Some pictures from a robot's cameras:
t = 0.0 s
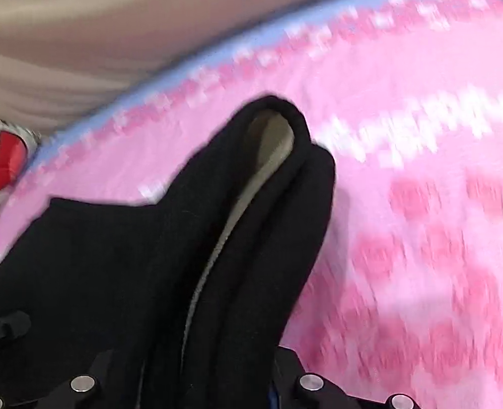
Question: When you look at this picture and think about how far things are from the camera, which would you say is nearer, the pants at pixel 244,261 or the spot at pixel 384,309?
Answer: the pants at pixel 244,261

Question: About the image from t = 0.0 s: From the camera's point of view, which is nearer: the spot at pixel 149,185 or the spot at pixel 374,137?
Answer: the spot at pixel 374,137

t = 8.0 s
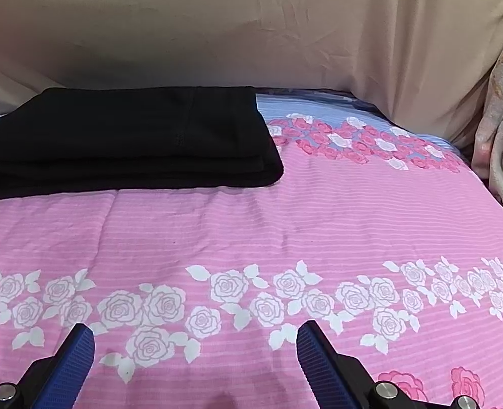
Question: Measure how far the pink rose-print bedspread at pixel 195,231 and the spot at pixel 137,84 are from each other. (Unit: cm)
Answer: 31.5 cm

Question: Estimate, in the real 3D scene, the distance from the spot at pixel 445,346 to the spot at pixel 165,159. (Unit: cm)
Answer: 25.1 cm

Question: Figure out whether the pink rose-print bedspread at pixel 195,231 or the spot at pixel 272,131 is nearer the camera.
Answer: the pink rose-print bedspread at pixel 195,231

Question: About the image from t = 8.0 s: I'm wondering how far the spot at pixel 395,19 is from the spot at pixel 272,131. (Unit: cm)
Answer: 28.5 cm

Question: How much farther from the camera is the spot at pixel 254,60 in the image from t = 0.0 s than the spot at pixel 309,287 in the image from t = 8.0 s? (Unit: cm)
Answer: 25.6 cm

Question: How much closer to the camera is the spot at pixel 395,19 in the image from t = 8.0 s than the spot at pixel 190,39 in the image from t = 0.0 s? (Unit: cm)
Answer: 13.6 cm

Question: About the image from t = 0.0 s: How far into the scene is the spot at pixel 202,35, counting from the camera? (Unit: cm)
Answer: 51.3 cm

